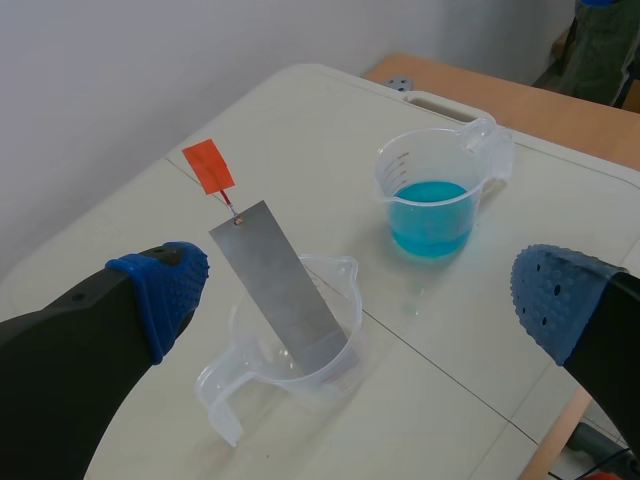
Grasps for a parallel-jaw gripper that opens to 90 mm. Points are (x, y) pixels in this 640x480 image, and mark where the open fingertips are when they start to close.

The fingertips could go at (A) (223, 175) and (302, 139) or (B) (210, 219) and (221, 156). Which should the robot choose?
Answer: B

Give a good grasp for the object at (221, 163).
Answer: [[195, 187], [244, 183]]

